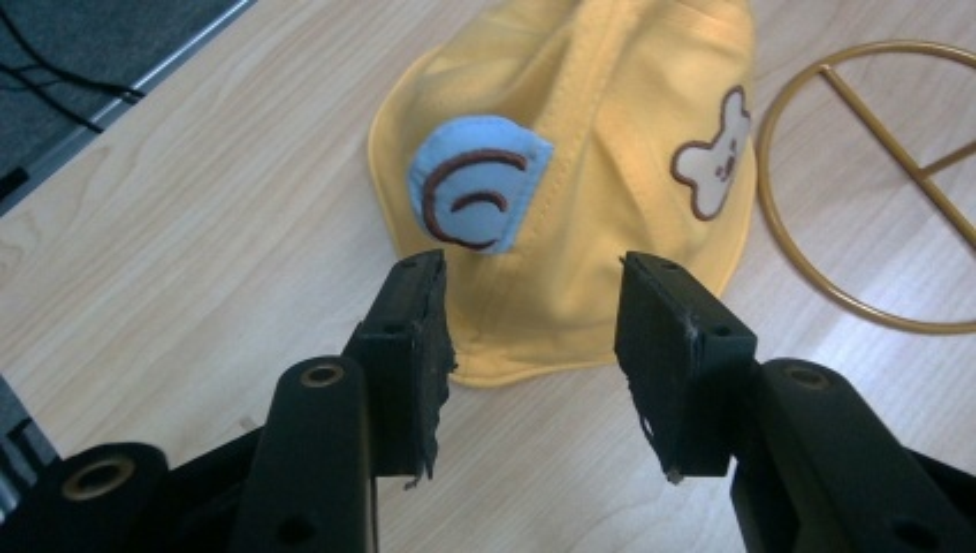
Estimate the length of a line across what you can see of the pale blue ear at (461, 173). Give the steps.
Physical span ≈ 3.7 cm
Endpoints: (415, 152), (528, 204)
Span in the image = √((528 − 415)² + (204 − 152)²) = 124 px
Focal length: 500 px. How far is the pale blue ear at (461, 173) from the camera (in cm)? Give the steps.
Depth = focal length × physical span / span in the image = 500 × 3.7 / 124 = 14.9 cm
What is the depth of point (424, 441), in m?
0.081
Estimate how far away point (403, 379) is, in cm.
7.6
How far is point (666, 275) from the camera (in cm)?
9.4
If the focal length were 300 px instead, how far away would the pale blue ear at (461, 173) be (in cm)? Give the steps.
Depth = focal length × physical span / span in the image = 300 × 3.7 / 124 = 9.0 cm
